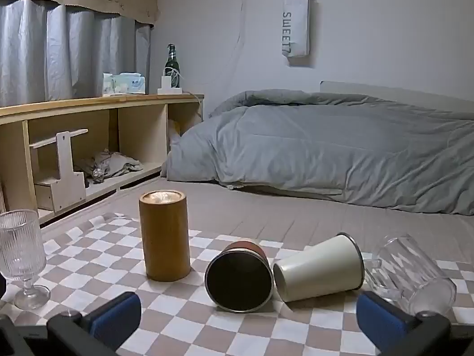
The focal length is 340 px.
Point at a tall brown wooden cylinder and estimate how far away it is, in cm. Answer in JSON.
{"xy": [163, 210], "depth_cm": 44.9}
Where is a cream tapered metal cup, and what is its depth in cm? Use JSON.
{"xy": [330, 267], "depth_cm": 42.2}
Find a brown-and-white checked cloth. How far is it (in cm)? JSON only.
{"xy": [185, 340], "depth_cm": 35.7}
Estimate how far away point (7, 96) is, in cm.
84.4
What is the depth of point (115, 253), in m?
0.547
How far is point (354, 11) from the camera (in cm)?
127.2
